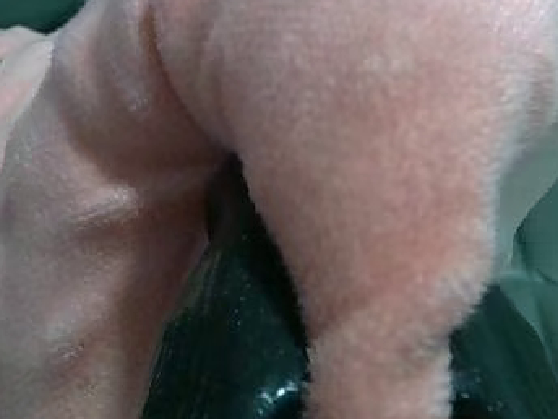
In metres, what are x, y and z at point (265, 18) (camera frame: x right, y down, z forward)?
(-0.002, -0.020, 0.069)

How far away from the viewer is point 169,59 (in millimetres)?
84

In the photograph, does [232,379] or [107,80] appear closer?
[232,379]

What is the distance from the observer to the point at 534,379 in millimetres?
63

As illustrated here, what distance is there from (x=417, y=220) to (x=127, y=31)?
0.172ft

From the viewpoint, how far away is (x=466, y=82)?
6.1 cm

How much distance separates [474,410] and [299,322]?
17 mm

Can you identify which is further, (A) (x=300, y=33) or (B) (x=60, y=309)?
(B) (x=60, y=309)

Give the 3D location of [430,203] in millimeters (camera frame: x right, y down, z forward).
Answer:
(13, -1, 59)

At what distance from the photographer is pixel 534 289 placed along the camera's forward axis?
0.65 m

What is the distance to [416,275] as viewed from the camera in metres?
0.06

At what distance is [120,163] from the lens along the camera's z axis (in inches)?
3.85

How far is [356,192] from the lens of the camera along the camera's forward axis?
61 millimetres

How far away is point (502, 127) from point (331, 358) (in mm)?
26

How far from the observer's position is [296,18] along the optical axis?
0.07 meters

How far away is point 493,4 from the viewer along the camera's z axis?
6.4 cm

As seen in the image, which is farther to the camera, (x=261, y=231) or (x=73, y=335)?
(x=73, y=335)

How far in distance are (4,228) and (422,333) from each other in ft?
0.26

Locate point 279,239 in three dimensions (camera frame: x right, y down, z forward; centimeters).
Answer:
(0.0, 0.3, 6.6)

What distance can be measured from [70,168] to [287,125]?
0.160ft

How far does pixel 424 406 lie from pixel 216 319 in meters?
0.02
